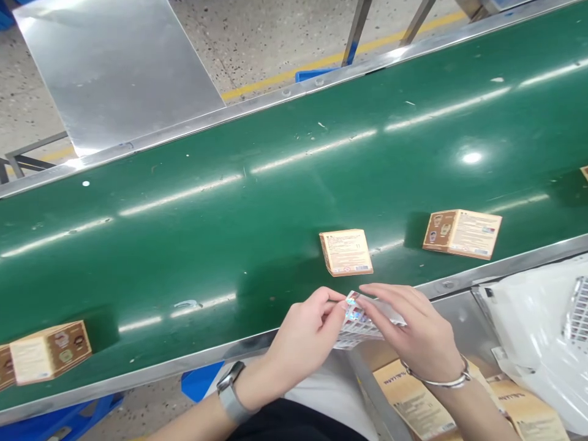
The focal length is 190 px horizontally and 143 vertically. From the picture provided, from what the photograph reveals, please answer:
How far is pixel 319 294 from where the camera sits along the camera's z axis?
0.243m

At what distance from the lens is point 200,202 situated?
1.407 feet

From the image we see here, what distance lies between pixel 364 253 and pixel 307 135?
1.170ft

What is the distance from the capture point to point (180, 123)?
439mm

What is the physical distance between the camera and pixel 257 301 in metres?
0.409

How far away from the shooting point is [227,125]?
17.23 inches

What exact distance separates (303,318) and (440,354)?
13.9cm

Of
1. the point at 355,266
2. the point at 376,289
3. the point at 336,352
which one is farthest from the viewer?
the point at 336,352

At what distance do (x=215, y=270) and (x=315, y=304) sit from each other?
10.85 inches

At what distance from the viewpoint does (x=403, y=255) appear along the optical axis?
1.400 feet

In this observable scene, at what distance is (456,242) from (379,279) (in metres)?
0.167

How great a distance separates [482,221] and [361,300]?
296 mm

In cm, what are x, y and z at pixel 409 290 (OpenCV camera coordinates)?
(14.2, 11.5, 24.5)

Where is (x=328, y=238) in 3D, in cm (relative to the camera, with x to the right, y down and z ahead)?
(6.1, 4.3, 35.2)

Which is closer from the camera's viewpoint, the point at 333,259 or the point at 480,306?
the point at 333,259

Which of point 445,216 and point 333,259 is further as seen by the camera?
point 445,216

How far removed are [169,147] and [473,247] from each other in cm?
67.7

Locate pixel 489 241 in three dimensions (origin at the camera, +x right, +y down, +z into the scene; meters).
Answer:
(0.340, 0.049, 0.355)

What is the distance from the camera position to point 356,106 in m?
0.438

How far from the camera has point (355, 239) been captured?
0.354 meters

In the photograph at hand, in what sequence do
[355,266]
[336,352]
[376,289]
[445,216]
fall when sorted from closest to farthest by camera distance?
[376,289] < [355,266] < [445,216] < [336,352]

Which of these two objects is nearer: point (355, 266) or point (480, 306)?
point (355, 266)

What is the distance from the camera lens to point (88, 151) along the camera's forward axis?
438mm
